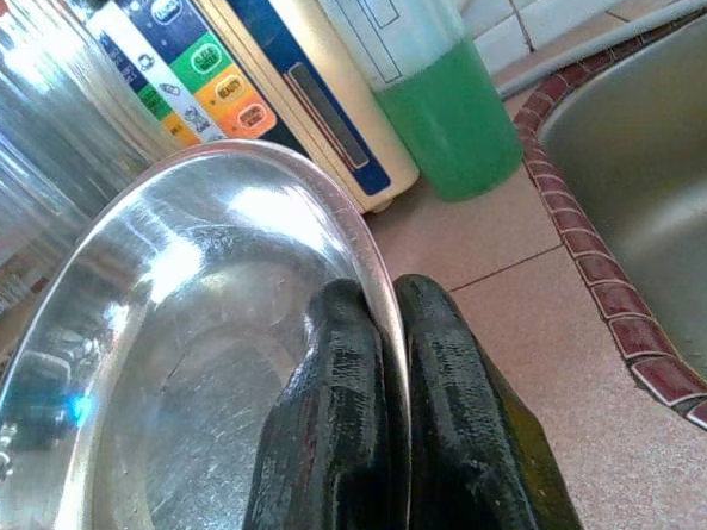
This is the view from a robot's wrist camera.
Question: What's the depth to the surface at <419, 199>? Tell me briefly.
Answer: Approximately 33.0 centimeters.

Question: Determine whether the surface at <580, 89> is positioned at a distance of less than 74 centimeters from the camera.
Answer: Yes

Question: Taking 9 centimeters as the threshold, is the surface at <582, 448> beyond it from the camera?
Answer: Yes

Question: Tell me how far into the scene the surface at <88, 378> sits, measured from the camera. Tell me briefly.
Answer: Depth: 18.3 centimeters.

Question: What's the depth of the surface at <570, 460> in this frame? Answer in a sentence.
Answer: The depth is 14.2 centimeters.

Question: how far away is the surface at <180, 133> from the camera in this shot
Answer in a sentence.
Answer: The surface at <180, 133> sits about 28.8 centimeters away.

Question: Roughly how far is the surface at <230, 400> from the surface at <580, 89> in the actual scene? Answer in a sentence.
Answer: They're about 32.0 centimeters apart.

